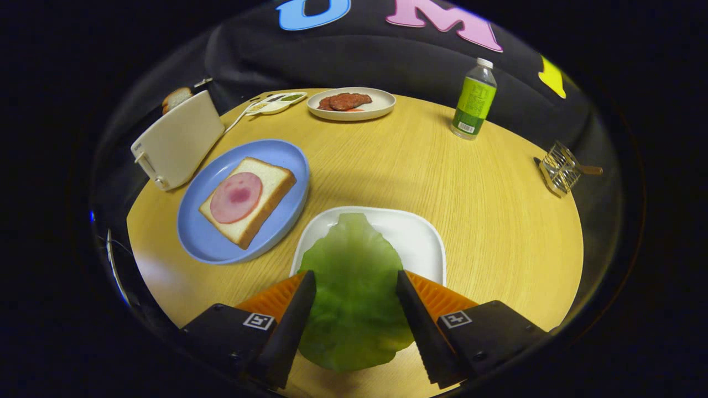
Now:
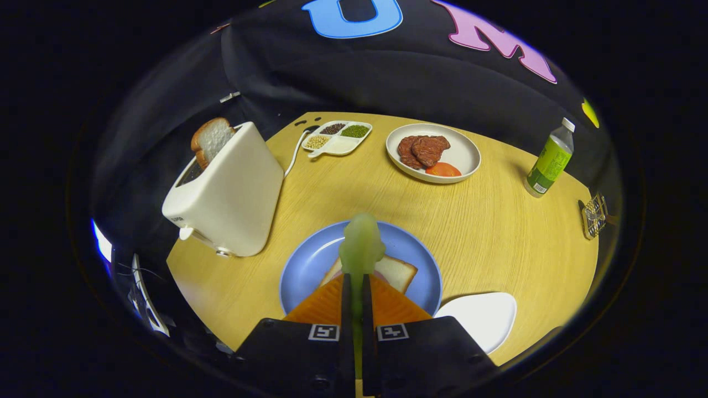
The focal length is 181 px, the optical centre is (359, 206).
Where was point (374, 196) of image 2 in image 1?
[284, 134]
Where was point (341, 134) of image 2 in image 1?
[279, 100]
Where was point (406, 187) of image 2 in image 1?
[315, 127]
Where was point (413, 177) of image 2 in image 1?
[323, 119]
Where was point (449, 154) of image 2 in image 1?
[368, 106]
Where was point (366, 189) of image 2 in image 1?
[280, 131]
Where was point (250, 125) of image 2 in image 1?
[204, 92]
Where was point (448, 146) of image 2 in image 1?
[369, 100]
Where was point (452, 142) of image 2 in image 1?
[373, 98]
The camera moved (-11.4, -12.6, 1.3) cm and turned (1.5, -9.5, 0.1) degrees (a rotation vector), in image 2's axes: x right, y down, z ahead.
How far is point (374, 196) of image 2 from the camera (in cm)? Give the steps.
Same point in image 1: (284, 134)
Lens distortion: too large to triangulate
Depth ≈ 30.3 cm
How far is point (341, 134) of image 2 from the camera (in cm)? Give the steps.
Same point in image 1: (279, 100)
Lens distortion: too large to triangulate
Depth ≈ 42.8 cm
